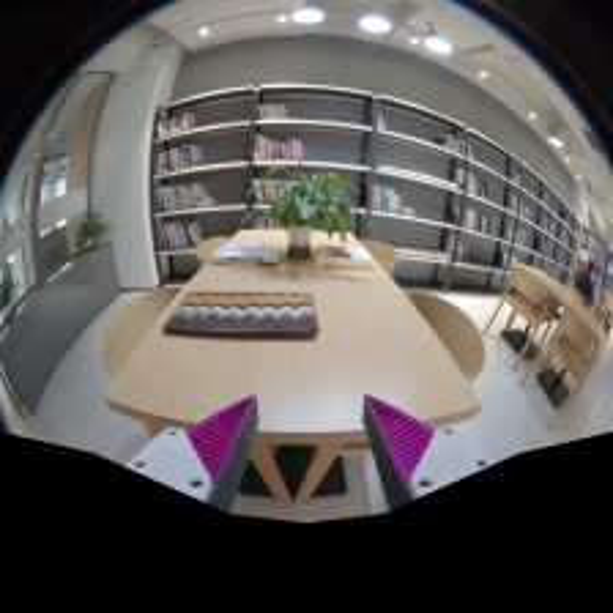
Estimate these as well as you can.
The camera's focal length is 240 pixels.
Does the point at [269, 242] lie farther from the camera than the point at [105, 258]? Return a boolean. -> False
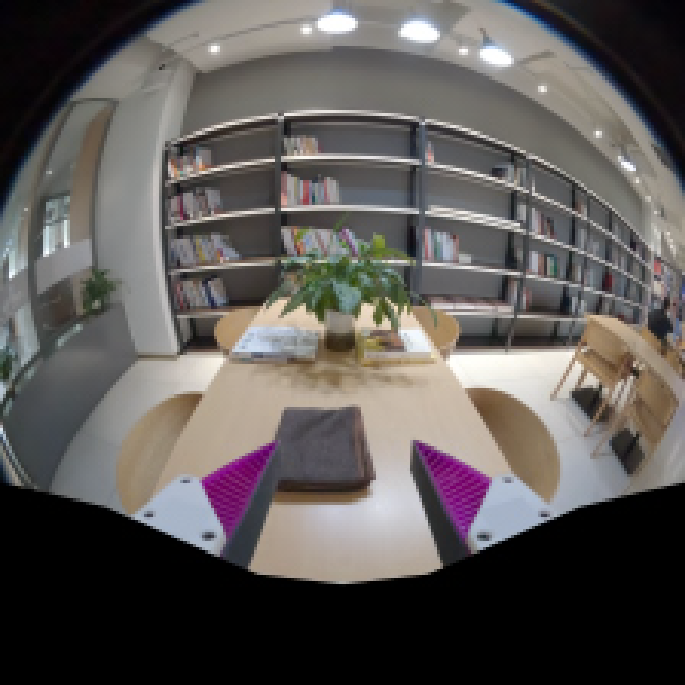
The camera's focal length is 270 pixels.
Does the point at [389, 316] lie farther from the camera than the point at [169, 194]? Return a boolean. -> False
